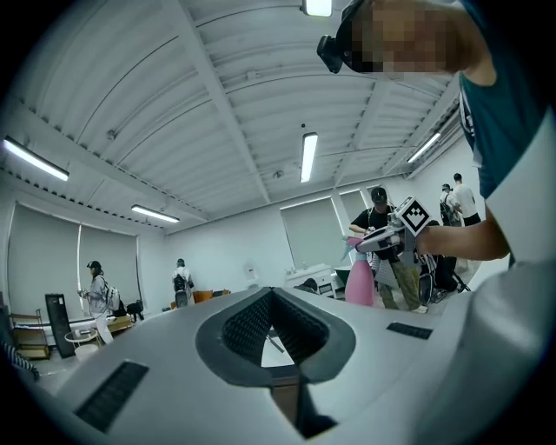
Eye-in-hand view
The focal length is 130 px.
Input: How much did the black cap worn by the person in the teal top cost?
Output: Can't tell from the photo
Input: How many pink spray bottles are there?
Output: Just one
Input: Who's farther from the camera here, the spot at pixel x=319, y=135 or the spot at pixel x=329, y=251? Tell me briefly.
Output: The spot at pixel x=329, y=251 sits farther back.
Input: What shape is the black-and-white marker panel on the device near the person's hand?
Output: Square
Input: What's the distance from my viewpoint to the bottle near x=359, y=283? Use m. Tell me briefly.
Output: Roughly 0.3m.
